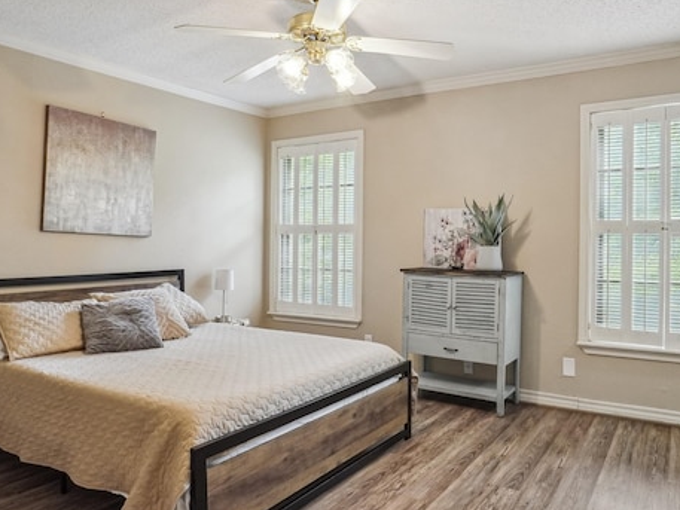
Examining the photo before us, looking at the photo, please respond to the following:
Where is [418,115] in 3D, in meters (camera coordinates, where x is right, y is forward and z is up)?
(0.68, 4.58, 1.19)

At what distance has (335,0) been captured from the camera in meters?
2.30

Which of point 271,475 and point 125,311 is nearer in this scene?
point 271,475

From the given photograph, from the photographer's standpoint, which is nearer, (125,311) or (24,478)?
(24,478)

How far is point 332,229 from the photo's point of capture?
201 inches

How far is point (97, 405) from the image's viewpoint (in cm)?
243

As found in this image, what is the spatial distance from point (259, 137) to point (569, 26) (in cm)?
316

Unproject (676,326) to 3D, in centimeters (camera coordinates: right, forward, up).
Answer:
(225, 352, -48)

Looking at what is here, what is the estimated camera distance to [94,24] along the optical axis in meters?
3.37

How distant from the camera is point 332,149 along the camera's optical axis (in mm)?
5091

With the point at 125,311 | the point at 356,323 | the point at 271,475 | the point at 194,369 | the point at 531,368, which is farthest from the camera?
the point at 356,323

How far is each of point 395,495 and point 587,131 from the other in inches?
111

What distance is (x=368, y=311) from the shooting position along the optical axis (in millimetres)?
4904

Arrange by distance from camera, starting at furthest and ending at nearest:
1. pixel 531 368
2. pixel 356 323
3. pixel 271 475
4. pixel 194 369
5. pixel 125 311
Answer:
pixel 356 323 > pixel 531 368 > pixel 125 311 > pixel 194 369 > pixel 271 475

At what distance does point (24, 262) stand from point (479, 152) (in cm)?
336

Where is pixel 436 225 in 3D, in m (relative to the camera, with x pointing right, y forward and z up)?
(0.81, 4.48, 0.25)

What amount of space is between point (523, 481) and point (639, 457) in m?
0.82

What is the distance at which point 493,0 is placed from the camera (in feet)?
9.47

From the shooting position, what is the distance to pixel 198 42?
363 cm

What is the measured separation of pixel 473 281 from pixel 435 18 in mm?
1802

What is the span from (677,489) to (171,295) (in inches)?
134

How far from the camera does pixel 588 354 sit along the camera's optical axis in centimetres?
383

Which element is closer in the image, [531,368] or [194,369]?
[194,369]
